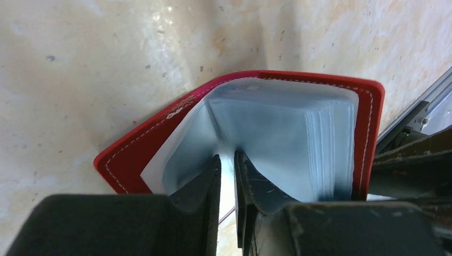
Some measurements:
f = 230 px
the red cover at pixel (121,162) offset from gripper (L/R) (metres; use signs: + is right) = -0.053
